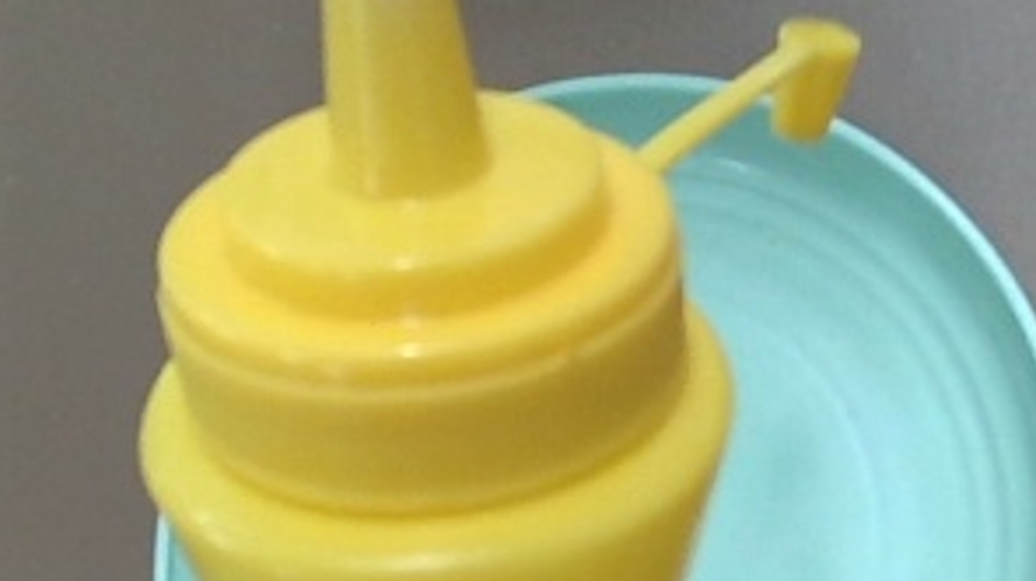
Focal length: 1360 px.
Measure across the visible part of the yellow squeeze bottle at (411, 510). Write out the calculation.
Actual size ≈ 3.6 cm
Opposite edges: (143, 449), (681, 573)
Size in the image = sqrt((681 - 143)^2 + (573 - 449)^2) = 552 px
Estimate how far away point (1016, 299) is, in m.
0.255
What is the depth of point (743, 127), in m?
0.290
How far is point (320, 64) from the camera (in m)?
0.349
